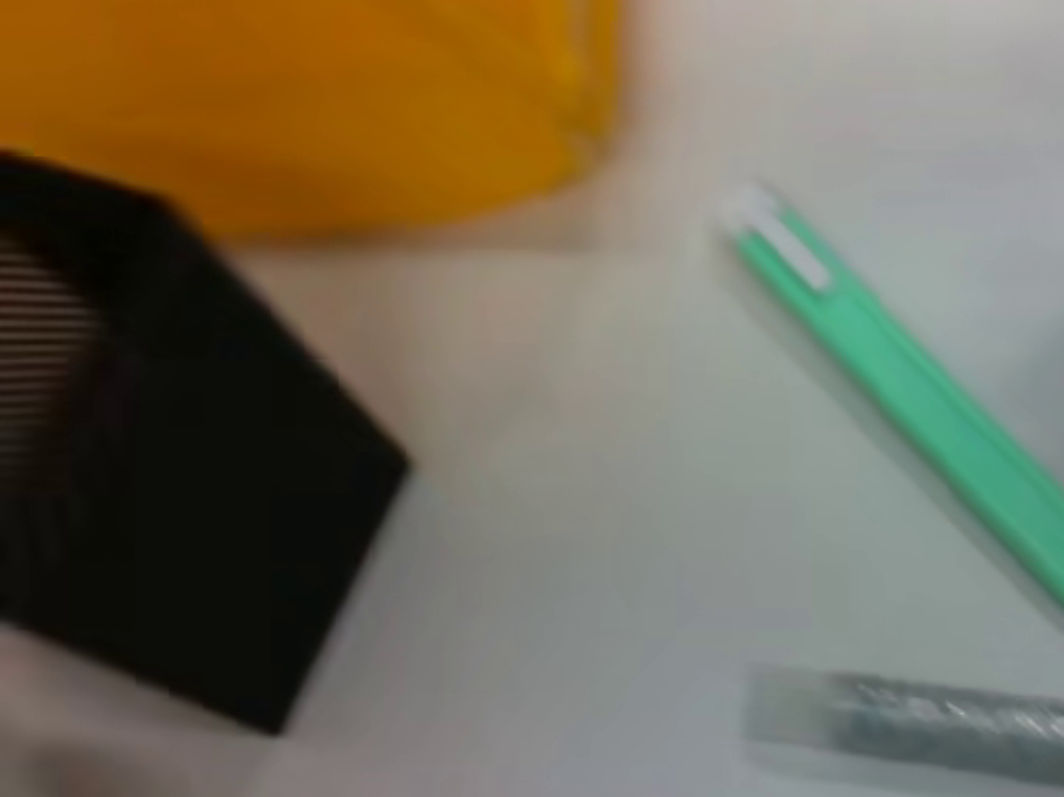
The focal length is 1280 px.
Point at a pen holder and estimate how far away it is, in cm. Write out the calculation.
Position in the image: (199, 487)
Edge pixels: (61, 641), (223, 267)
Span in pixels = √((223 − 61)² + (641 − 267)²) = 408 px
Real span ≈ 6.8 cm
Distance = focal length × real span ÷ span in pixels = 1280 × 6.8 ÷ 408 = 21.3 cm
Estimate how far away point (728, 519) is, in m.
0.286
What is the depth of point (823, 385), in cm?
29.4
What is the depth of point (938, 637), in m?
0.269
